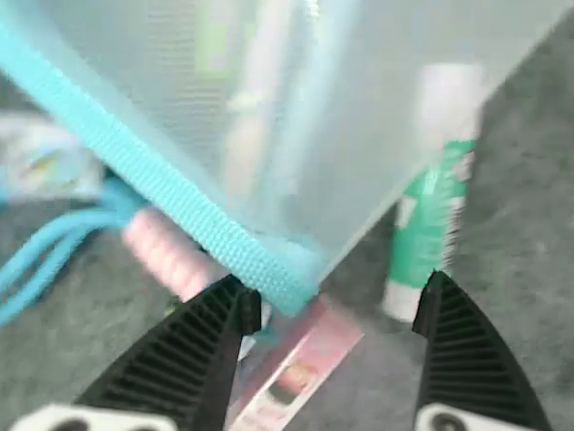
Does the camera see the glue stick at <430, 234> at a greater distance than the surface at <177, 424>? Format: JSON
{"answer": true}
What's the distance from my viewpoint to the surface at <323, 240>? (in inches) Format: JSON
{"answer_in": 6.2}
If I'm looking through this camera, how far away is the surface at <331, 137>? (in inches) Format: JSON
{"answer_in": 6.0}
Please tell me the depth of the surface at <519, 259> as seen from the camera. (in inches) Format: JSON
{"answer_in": 6.3}
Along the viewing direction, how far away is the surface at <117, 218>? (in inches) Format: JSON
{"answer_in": 6.0}
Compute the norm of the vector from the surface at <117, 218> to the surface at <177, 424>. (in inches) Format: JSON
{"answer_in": 3.6}
